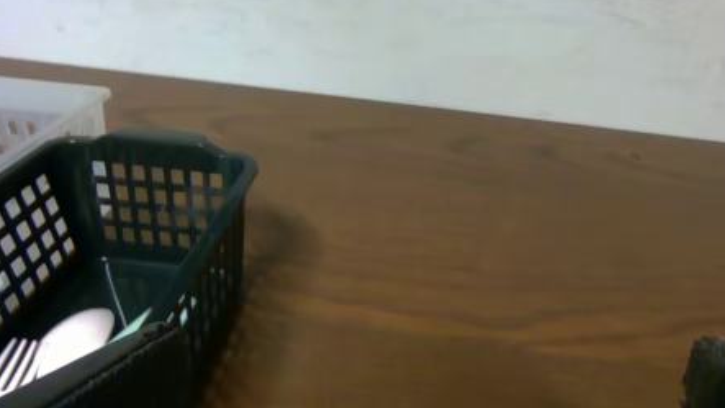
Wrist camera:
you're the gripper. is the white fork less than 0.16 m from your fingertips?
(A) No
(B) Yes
A
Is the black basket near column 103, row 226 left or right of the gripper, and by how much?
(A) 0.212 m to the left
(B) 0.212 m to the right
A
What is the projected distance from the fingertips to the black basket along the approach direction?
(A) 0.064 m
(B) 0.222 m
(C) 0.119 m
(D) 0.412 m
B
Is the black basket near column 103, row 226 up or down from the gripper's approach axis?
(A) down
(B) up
A
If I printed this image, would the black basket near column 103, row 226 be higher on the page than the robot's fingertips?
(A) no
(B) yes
B
